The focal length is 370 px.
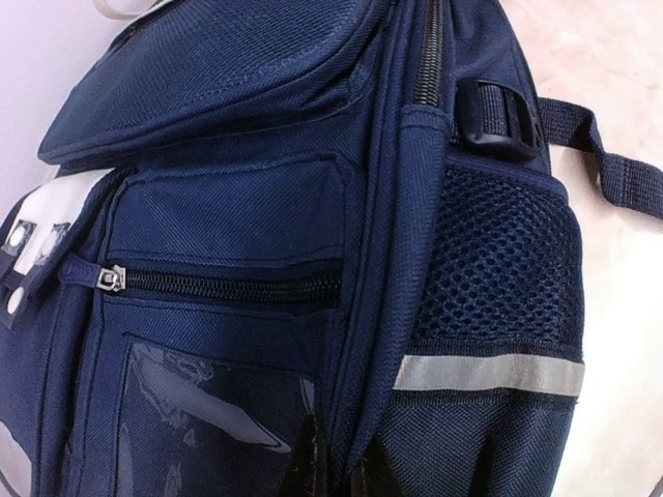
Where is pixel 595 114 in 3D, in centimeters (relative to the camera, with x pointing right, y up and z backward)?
(14.8, 7.6, -16.0)

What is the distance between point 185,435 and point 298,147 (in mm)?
110

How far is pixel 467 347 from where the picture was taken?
9.5 centimetres

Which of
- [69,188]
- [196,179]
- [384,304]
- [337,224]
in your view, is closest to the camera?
[384,304]

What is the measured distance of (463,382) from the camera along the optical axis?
0.093 meters

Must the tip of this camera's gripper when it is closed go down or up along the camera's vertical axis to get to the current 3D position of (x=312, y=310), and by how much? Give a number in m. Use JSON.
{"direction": "up", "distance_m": 0.033}

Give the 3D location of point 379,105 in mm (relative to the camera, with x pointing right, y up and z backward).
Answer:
(15, 44, -106)

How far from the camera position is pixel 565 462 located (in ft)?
0.426

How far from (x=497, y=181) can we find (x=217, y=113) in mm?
97

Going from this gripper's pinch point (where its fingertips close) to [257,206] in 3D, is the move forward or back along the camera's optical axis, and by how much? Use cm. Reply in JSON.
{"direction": "forward", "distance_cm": 2.6}

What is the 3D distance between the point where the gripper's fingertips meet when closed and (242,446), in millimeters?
38

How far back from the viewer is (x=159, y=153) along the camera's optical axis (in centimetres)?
14.1

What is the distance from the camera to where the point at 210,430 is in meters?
0.113

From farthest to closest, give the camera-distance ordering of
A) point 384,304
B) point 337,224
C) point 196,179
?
point 196,179 > point 337,224 > point 384,304

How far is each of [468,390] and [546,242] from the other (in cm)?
5.1

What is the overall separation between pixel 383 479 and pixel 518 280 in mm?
69

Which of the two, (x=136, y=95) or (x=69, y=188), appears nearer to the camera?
(x=136, y=95)

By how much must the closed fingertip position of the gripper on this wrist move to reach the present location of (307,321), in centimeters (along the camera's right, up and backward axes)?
(-0.9, 2.9, -1.4)

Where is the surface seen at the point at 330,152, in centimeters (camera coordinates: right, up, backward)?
(0.0, 3.1, -11.3)

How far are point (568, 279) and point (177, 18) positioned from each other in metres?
0.205

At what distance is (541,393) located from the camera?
0.086 meters

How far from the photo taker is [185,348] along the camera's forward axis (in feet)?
0.389

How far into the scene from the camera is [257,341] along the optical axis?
11.2 cm

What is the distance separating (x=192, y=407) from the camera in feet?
0.379

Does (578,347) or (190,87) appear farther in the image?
(190,87)

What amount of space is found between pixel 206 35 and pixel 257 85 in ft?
0.167
